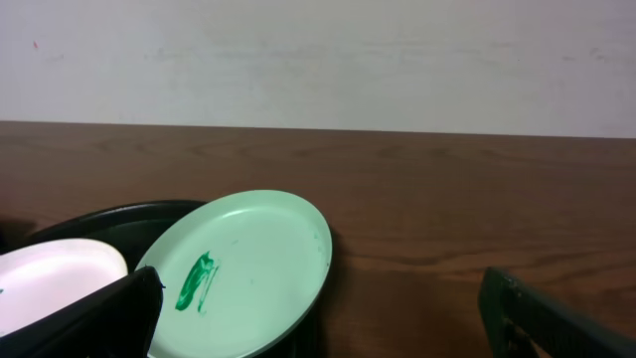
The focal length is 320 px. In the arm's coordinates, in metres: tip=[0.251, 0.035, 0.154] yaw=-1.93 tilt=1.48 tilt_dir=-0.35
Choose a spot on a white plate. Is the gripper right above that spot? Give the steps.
White plate: at (54, 271)
Where the gripper would land: below the picture
Error right in the picture ≈ -0.276 m
Error up in the picture ≈ 0.167 m
Picture right, in the arm's axes = (cos(yaw), sin(yaw)) = (cos(-1.93), sin(-1.93)) = (-0.352, -0.936)
Picture up, in the arm's axes = (-sin(yaw), cos(yaw)) = (0.936, -0.352)
Move = error right × picture right + error up × picture up = -0.276 × (-0.352, -0.936) + 0.167 × (0.936, -0.352) = (0.253, 0.200) m
Target = tip + move = (0.251, 0.035) + (0.253, 0.200) = (0.504, 0.235) m
Distance to move = √(0.253² + 0.200²) = 0.323 m
Lined up (within 0.02 m)? 0.323 ≥ 0.02, so no
